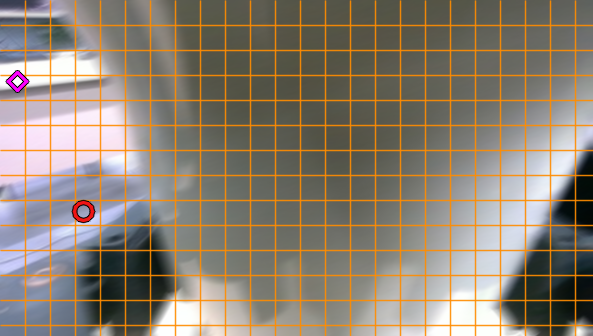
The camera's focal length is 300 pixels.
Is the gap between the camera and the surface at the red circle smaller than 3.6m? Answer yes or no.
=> yes
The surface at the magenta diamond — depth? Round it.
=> about 1.1m
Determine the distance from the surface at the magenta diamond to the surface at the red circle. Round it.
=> about 0.8m
